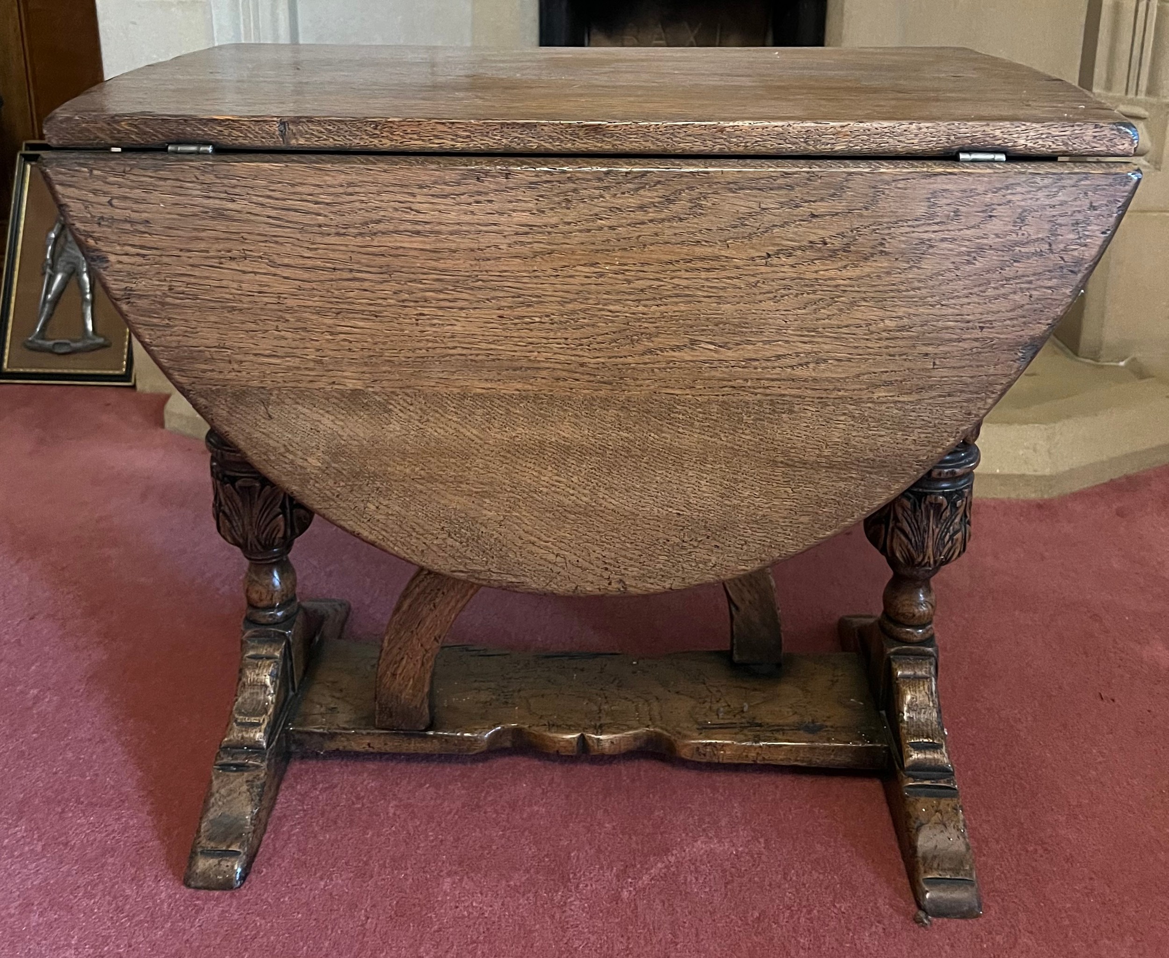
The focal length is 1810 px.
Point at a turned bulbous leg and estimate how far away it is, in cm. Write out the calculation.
Position in the image: (914, 679)
Edge pixels: (914, 483), (928, 914)
Span in the image = sqrt((928 - 914)**2 + (914 - 483)**2) = 431 px
Physical span ~ 37.8 cm
Depth = focal length * physical span / span in the image = 1810 * 37.8 / 431 = 158.7 cm
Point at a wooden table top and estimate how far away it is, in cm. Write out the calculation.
Position in the image: (594, 101)
Edge pixels: (70, 101), (1134, 133)
Span in the image = sqrt((1134 - 70)**2 + (133 - 101)**2) = 1064 px
Physical span ~ 85.3 cm
Depth = focal length * physical span / span in the image = 1810 * 85.3 / 1064 = 145.1 cm
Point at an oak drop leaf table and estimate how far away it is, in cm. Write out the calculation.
Position in the image: (588, 373)
Edge pixels: (155, 356), (1006, 381)
Span in the image = sqrt((1006 - 155)**2 + (381 - 356)**2) = 851 px
Physical span ~ 67.6 cm
Depth = focal length * physical span / span in the image = 1810 * 67.6 / 851 = 143.8 cm
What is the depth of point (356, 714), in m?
1.704
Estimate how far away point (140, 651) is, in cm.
191.9
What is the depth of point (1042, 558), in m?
2.145
